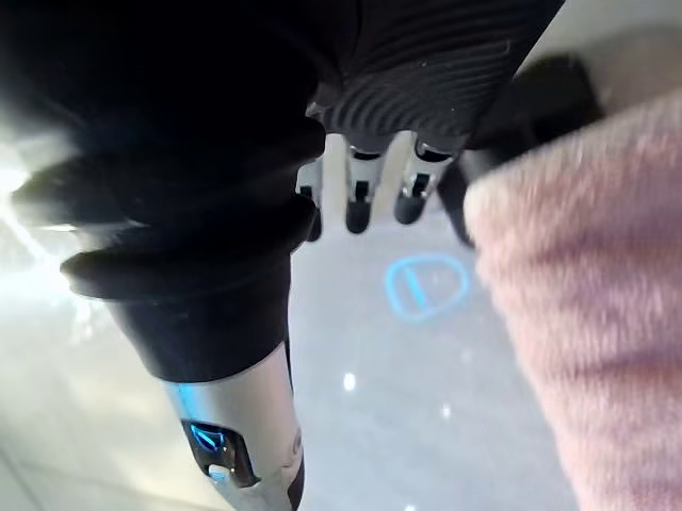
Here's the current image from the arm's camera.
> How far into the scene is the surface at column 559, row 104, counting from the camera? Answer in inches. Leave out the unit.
4.9
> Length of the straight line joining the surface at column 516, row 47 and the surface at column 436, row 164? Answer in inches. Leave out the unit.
2.3
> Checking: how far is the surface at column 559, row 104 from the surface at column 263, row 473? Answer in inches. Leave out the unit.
6.3
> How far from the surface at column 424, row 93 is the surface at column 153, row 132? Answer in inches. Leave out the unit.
2.4
